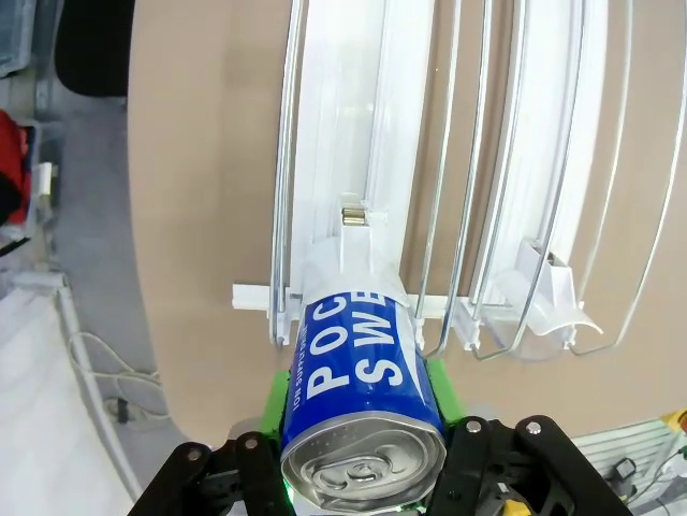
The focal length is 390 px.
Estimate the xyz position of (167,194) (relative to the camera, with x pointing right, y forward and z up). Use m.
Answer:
(-0.104, 0.212, 0.041)

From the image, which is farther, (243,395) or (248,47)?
(243,395)

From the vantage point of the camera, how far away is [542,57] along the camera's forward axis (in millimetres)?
181

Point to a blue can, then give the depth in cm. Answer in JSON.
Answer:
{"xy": [364, 376], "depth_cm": 10.7}

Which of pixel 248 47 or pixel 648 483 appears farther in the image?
pixel 648 483

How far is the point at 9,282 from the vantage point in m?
1.168

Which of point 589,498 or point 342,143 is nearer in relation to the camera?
point 589,498

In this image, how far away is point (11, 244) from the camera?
1.023 m

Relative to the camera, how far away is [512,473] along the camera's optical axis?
9.1 cm

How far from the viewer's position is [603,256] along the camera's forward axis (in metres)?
0.240

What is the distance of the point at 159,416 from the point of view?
1437mm

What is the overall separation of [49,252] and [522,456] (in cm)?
155.0

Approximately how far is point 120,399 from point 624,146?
69.91 inches

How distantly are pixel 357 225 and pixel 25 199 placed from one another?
3.968ft

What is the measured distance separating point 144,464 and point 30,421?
74.7 centimetres

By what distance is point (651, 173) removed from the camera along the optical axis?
0.704 ft

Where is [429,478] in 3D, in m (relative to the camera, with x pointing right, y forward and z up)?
(0.026, 0.106, -0.066)

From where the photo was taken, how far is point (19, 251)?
1134 mm
